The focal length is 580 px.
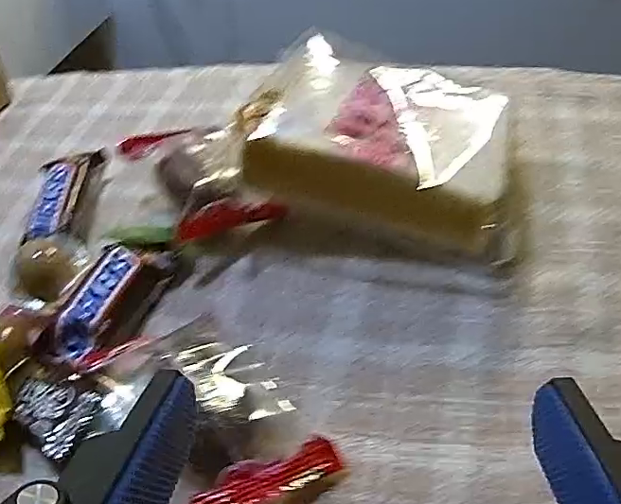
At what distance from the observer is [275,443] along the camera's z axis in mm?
185

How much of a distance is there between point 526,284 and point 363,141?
0.085 m

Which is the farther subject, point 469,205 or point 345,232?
point 345,232

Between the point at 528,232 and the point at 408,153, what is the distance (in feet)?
0.210

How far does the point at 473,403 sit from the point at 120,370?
12.7cm

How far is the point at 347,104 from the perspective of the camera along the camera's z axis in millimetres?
235

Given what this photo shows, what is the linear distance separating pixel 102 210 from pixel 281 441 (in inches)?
6.36

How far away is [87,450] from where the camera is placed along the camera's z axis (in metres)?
0.088

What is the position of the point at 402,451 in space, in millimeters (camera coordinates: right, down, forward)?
(29, 64, 178)

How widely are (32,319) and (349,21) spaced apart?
0.630 meters

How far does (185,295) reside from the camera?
0.787 ft

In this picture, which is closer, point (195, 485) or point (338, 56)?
point (195, 485)

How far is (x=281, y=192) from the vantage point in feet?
0.746

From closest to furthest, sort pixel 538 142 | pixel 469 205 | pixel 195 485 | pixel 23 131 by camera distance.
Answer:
pixel 195 485 < pixel 469 205 < pixel 538 142 < pixel 23 131

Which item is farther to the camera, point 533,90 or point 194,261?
point 533,90

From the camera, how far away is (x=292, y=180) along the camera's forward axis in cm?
22.4

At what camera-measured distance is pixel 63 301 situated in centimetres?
23.1

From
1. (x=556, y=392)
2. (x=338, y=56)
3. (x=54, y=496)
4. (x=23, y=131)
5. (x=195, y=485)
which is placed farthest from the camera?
(x=23, y=131)

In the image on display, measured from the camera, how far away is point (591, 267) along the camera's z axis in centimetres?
21.5

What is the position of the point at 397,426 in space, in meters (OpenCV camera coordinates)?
(0.028, 0.058, 0.185)

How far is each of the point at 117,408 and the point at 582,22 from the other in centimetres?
69.4

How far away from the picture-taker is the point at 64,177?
0.276 metres

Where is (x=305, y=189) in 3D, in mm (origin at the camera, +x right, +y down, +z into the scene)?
(-2, -24, 224)
